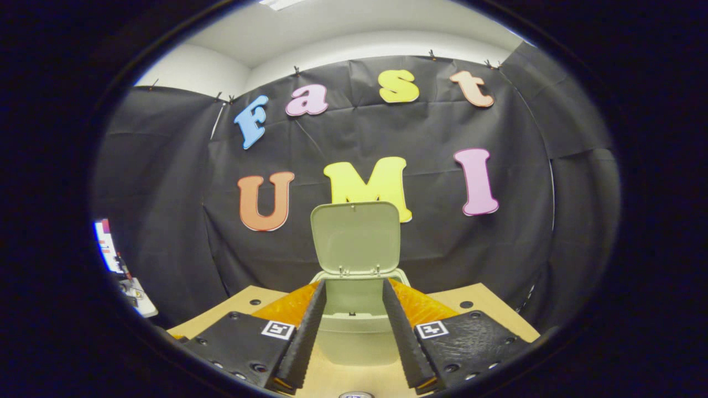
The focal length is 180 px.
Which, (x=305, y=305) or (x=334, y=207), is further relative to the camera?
(x=334, y=207)

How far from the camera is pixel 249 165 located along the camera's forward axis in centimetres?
77.8

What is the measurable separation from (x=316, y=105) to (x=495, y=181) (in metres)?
0.925

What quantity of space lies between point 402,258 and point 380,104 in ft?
2.576

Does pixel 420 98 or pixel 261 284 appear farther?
pixel 261 284

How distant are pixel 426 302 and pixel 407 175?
0.656 m

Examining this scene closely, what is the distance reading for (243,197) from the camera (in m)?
0.767

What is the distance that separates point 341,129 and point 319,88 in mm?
349

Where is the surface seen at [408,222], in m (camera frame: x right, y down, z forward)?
(0.210, 0.077, 0.687)

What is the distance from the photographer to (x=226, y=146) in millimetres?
781

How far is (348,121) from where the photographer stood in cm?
73.7

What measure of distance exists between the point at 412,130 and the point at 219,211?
3.509 feet

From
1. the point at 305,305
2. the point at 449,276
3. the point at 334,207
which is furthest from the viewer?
the point at 449,276

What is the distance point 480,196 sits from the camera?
57.7 centimetres

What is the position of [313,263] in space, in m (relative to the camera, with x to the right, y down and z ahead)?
(-0.190, 0.292, 0.738)

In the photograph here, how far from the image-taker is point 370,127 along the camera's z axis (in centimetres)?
71.8

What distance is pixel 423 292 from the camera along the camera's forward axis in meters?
0.660

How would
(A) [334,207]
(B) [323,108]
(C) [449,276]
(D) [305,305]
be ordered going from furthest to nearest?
(B) [323,108]
(C) [449,276]
(A) [334,207]
(D) [305,305]

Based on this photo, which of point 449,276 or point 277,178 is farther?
point 277,178

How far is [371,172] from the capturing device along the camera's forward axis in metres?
0.724

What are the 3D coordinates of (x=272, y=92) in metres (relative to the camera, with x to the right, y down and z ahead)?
(-0.519, -0.795, 0.788)

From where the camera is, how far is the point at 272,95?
0.787 meters

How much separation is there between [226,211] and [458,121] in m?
1.234
